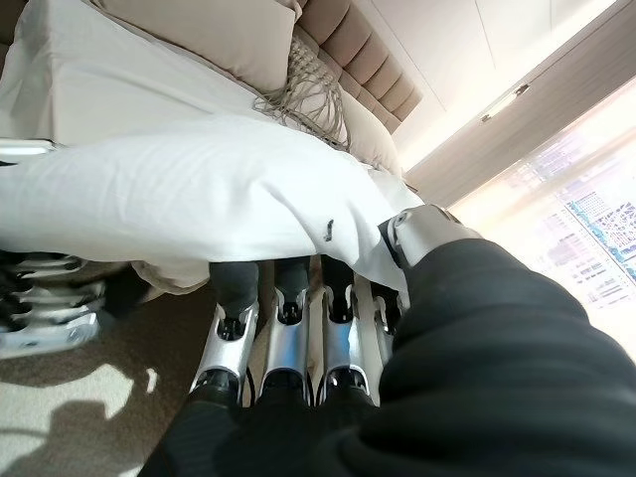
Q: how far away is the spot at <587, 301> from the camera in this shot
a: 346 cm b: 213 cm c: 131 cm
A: b: 213 cm
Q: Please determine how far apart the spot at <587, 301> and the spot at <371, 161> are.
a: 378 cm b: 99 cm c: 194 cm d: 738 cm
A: c: 194 cm
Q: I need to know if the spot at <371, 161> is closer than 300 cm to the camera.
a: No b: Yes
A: b: Yes
